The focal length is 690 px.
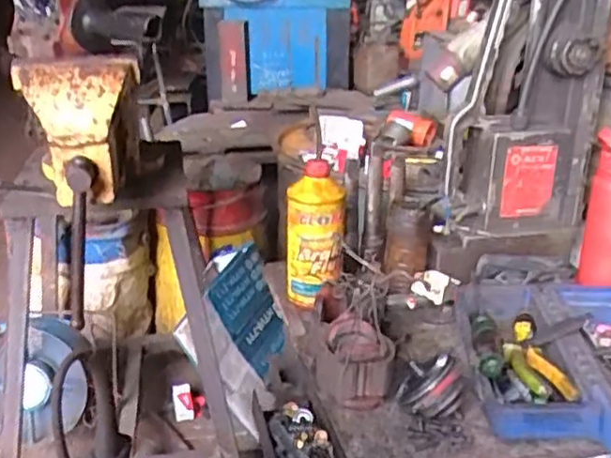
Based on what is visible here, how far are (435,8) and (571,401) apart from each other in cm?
189.5

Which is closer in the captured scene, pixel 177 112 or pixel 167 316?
pixel 167 316

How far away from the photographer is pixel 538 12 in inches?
43.07

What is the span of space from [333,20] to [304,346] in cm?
174.0

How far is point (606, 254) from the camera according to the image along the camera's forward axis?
1.024 meters

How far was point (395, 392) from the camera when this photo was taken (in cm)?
83.1

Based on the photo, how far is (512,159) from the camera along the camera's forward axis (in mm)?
1053

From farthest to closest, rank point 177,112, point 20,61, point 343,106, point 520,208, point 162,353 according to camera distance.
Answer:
point 177,112
point 343,106
point 162,353
point 520,208
point 20,61

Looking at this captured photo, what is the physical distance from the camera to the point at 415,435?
780mm

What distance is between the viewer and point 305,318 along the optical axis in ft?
3.423

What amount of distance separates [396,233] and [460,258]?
108mm

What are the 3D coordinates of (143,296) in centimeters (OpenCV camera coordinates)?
(-34.1, 14.1, 145.7)

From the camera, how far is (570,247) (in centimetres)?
115.6

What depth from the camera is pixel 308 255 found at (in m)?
1.006

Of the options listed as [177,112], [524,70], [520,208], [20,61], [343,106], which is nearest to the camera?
[20,61]

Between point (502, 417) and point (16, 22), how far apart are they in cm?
74.6

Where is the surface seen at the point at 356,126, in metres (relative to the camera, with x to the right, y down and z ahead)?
(0.099, -0.201, 1.348)

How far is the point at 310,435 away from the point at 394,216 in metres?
0.374

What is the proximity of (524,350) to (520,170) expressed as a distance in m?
0.348

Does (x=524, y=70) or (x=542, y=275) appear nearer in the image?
(x=542, y=275)

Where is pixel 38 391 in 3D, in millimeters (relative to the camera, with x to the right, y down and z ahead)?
(-433, 264, 1126)

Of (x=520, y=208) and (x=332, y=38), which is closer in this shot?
(x=520, y=208)

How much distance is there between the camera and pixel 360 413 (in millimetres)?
821
